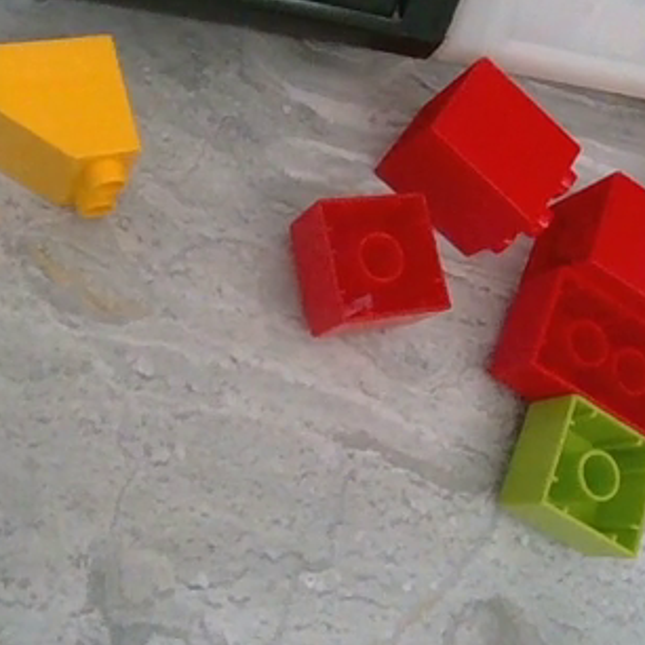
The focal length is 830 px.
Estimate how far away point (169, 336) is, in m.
0.208
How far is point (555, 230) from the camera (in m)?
0.244
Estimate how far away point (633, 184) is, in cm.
23.2
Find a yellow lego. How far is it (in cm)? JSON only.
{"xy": [57, 116], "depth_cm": 17.9}
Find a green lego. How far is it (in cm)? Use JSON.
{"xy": [582, 475], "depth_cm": 21.3}
